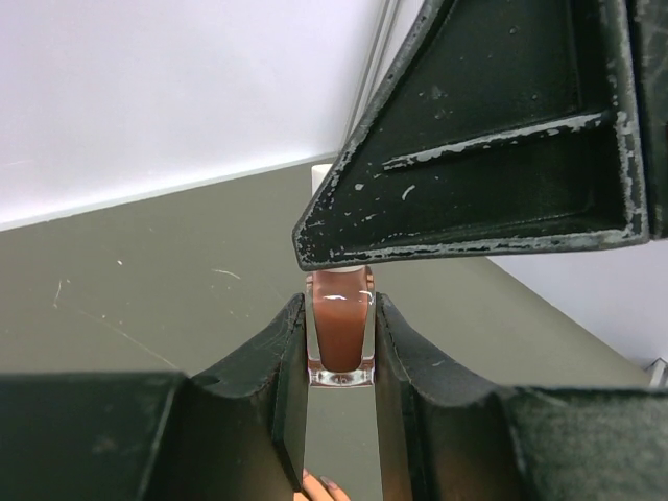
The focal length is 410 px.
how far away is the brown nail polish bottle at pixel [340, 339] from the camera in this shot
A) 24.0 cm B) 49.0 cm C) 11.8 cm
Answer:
C
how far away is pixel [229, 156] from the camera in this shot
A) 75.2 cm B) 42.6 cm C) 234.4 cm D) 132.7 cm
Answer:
A
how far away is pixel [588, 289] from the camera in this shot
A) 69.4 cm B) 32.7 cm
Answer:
A
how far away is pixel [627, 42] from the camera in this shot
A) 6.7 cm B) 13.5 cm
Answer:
A
